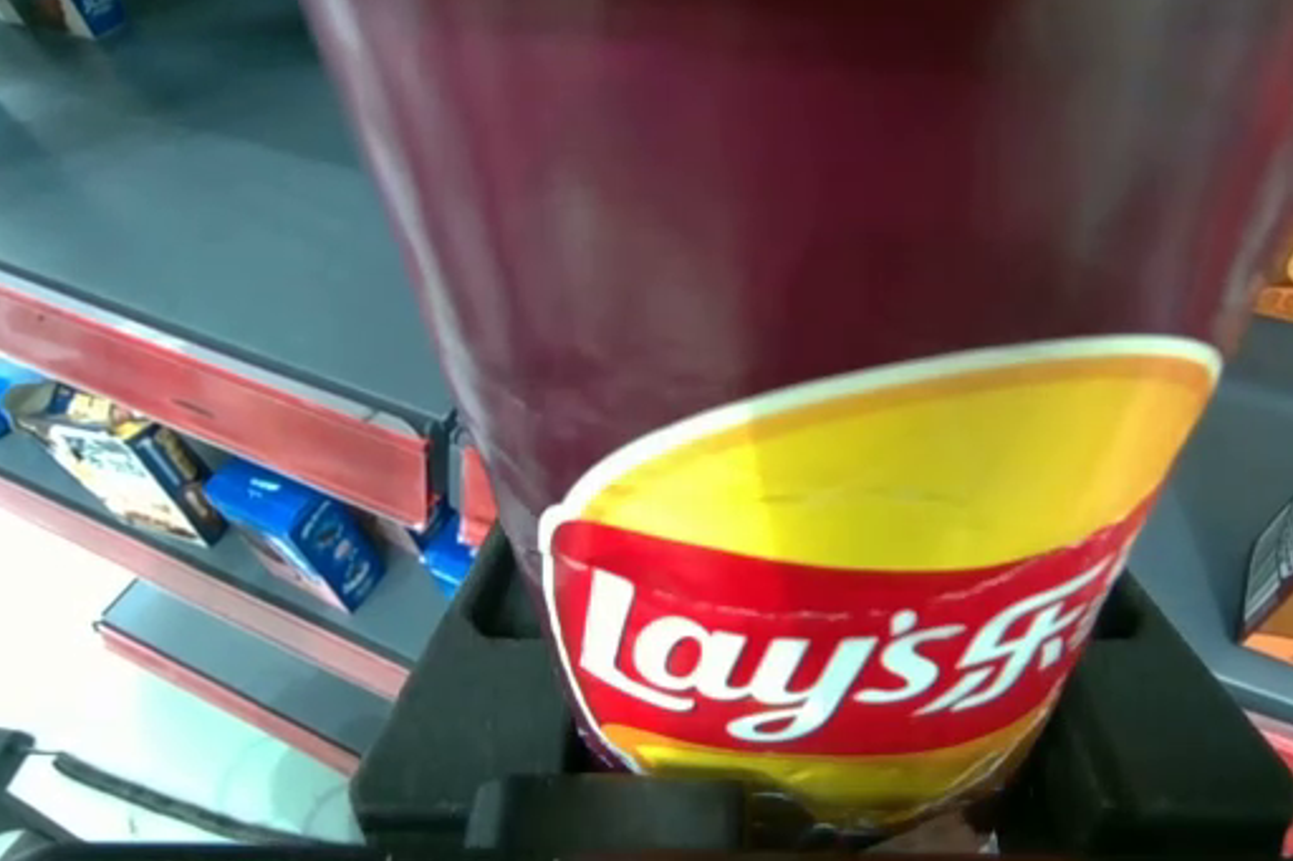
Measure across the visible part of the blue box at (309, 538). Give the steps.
Physical size ≈ 15.3 cm
Opposite edges: (207, 483), (379, 577)
Size in pixels = √((379 − 207)² + (577 − 483)²) = 196 px
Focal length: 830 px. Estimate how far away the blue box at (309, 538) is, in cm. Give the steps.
Depth = focal length × physical size / size in pixels = 830 × 15.3 / 196 = 64.8 cm
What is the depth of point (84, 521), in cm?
78.0
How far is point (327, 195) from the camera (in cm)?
40.3
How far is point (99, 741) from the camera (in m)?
1.133
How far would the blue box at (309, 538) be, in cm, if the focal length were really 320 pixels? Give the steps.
Depth = focal length × physical size / size in pixels = 320 × 15.3 / 196 = 25.0 cm
